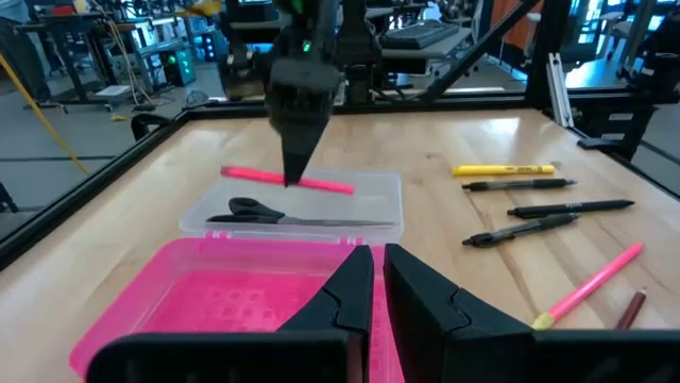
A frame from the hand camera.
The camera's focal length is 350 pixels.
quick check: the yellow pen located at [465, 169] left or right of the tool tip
right
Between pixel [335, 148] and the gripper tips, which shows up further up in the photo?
pixel [335, 148]
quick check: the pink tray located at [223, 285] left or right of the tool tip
left
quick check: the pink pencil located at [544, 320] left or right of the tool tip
right
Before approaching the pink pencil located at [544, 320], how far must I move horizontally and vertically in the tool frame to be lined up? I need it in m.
right: 0.141 m, then down: 0.121 m
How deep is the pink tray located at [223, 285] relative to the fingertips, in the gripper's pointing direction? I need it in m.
approx. 0.161 m
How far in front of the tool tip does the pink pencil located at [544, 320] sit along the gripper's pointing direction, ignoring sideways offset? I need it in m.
approx. 0.113 m
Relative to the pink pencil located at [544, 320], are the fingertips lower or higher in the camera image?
higher
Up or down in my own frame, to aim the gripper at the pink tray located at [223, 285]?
down
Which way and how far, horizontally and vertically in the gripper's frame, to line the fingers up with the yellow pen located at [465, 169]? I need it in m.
right: 0.155 m, then down: 0.070 m
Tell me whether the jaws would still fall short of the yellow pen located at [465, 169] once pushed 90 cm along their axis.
no
